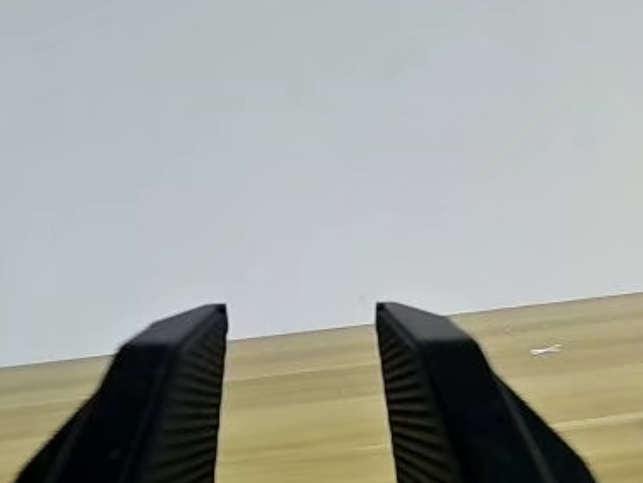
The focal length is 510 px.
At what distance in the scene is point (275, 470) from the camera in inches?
13.70

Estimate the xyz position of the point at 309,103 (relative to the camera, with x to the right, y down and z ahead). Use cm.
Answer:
(-1.5, -15.6, 60.8)

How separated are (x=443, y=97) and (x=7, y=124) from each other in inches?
19.52

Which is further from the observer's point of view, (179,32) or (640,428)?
(179,32)

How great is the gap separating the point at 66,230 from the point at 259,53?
30.1 centimetres

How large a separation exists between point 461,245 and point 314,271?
18.6 centimetres

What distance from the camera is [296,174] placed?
0.62 metres

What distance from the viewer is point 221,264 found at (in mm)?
618

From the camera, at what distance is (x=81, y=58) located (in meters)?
0.56

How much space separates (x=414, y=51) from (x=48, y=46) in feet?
1.33

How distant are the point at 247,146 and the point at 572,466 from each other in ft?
1.87

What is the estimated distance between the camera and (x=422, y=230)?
0.66 metres

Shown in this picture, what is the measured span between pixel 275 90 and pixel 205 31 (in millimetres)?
98

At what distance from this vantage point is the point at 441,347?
7.2 centimetres

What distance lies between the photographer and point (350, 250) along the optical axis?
0.65 metres

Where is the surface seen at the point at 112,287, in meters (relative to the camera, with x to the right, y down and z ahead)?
(-0.256, 0.056, 0.597)

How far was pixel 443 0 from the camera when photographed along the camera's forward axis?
24.31 inches

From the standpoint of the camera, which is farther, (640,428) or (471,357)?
(640,428)

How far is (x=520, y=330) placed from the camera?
2.076ft

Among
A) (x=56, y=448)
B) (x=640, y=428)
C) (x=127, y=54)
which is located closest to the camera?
(x=56, y=448)

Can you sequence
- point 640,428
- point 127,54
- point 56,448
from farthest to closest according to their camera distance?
point 127,54 > point 640,428 > point 56,448

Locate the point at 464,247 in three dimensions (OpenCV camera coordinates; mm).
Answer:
(177, 9, 668)
